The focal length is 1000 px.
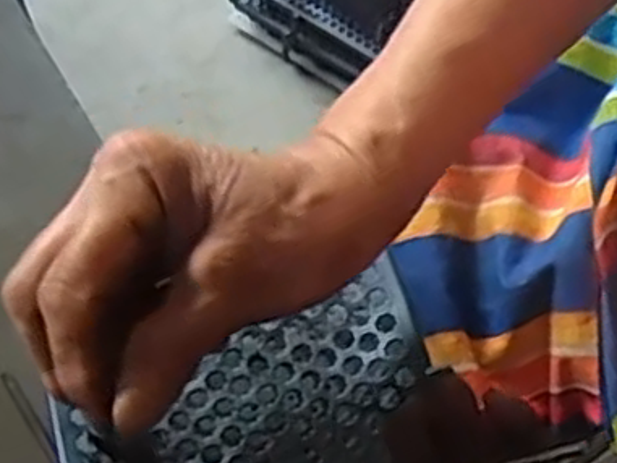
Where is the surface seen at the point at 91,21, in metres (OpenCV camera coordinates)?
(-0.265, -0.255, 1.269)

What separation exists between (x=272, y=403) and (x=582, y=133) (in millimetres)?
224

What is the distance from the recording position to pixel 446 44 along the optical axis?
1.091ft

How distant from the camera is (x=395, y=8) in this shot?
1150 millimetres

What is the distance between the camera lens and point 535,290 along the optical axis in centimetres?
44.6

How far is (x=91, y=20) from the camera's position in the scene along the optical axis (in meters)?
1.271

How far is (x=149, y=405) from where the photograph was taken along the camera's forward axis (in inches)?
11.45

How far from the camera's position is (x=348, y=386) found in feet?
1.260

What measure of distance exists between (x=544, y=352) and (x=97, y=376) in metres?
0.244

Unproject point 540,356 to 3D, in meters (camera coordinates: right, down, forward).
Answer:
(0.109, 0.059, 0.462)

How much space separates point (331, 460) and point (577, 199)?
0.576 feet

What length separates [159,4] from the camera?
1.282 metres

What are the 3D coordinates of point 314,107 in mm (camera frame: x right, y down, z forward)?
(9, -146, 1216)

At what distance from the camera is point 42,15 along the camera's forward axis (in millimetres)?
1283

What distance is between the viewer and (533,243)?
46.2 centimetres
